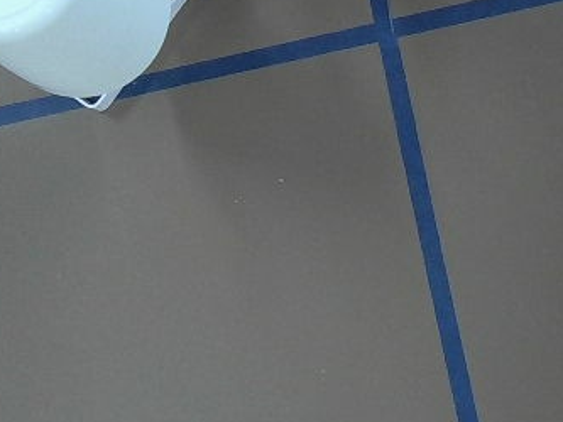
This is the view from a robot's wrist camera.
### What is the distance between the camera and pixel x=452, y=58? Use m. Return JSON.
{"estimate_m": 0.397}

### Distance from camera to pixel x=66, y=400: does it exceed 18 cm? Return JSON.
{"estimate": true}

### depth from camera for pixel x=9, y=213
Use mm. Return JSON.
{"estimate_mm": 424}

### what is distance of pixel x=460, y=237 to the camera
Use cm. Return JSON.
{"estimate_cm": 39.8}

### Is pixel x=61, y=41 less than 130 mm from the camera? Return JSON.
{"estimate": false}

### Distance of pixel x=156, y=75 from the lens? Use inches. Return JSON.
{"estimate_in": 16.3}

